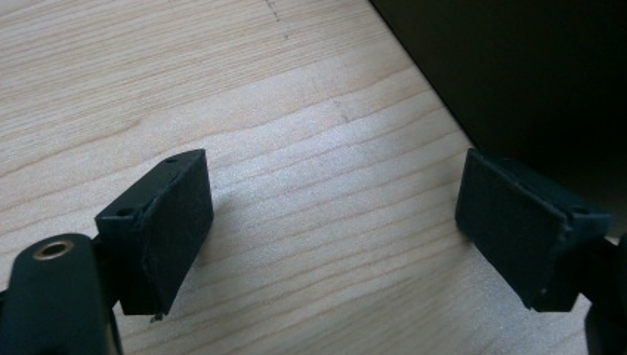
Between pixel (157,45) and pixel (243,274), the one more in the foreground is pixel (243,274).
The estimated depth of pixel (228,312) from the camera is 9 centimetres.
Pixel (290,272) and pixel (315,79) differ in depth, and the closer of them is pixel (290,272).
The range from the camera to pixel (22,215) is 10 centimetres.
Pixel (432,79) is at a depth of 12 centimetres.
